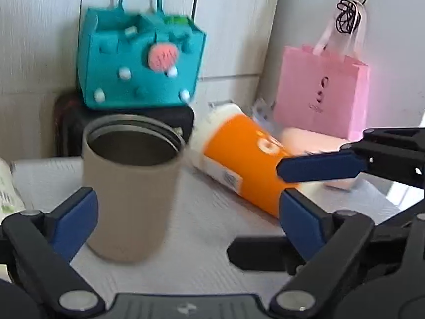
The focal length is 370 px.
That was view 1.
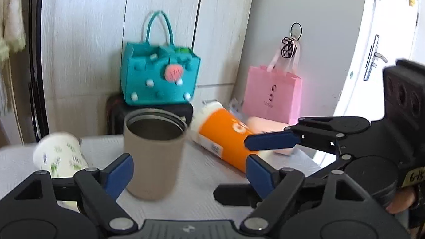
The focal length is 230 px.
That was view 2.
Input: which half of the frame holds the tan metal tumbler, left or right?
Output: Left.
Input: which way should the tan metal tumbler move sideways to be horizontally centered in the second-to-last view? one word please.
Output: Right.
